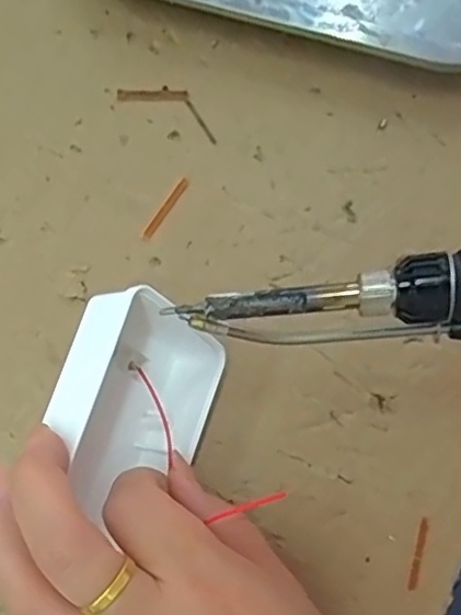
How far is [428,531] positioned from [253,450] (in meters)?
0.07

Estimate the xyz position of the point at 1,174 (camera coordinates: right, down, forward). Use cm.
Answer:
(-10.0, -5.6, 28.9)

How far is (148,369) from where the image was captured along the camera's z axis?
0.815ft

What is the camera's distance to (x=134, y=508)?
17.8cm

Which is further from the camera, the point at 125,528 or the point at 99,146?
the point at 99,146

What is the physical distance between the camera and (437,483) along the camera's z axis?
0.841 feet

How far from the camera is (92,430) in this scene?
0.23 m

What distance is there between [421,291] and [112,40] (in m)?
0.20

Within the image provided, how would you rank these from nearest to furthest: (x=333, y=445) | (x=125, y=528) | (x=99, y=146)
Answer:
(x=125, y=528) → (x=333, y=445) → (x=99, y=146)

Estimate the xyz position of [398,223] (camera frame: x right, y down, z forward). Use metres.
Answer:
(0.068, -0.032, 0.299)

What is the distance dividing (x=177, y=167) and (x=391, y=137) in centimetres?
9.3

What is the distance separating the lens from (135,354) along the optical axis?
0.812 feet

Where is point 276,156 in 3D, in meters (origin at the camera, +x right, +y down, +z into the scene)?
(0.018, -0.062, 0.307)

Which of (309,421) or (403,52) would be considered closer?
(309,421)

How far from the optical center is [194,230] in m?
0.29

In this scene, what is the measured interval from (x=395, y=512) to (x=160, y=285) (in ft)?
0.43

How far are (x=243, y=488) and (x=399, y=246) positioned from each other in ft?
0.40

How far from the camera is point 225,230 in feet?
0.95

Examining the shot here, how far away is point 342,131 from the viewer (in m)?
0.32

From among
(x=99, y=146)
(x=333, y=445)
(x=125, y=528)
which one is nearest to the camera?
(x=125, y=528)

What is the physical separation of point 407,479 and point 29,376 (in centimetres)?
15.5

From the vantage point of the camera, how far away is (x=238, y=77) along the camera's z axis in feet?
1.05

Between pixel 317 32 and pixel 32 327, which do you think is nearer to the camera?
pixel 32 327
